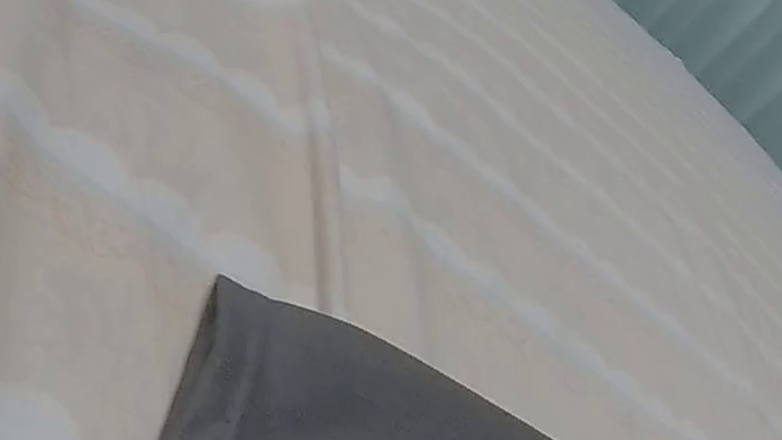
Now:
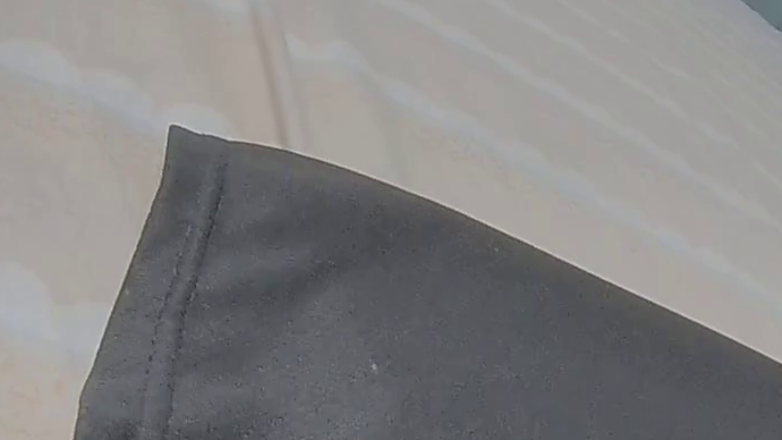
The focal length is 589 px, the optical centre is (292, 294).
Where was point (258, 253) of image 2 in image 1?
[287, 422]
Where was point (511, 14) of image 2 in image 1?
[547, 155]
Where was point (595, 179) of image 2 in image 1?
[600, 348]
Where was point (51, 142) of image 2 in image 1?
[98, 261]
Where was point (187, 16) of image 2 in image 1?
[246, 129]
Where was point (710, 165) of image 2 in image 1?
[706, 332]
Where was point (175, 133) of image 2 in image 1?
[223, 284]
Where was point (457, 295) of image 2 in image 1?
out of view
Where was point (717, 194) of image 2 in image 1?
[709, 364]
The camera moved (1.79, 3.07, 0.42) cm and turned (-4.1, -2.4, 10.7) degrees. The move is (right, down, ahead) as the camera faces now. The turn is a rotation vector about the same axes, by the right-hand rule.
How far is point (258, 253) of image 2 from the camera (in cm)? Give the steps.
Match in image 1: (287, 422)
Lens distortion: small
Without the rotation = (287, 422) rotated by (4.1, 2.4, -10.7) degrees = (331, 375)
Disparity in y = 375 - 253 = 122 px
Pixels from centre = 375 - 294 = 81 px
Depth = (focal length * move down - pixels from centre * move ahead) / disparity = (589 * 3.07 - 81 * 0.42) / 122 = (1808.23 - 34.02) / 122 = 1774.21 / 122 = 14.5 cm
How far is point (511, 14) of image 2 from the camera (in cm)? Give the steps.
Match in image 1: (547, 155)
Lens distortion: too large to triangulate
Estimated depth ~ 32.1 cm
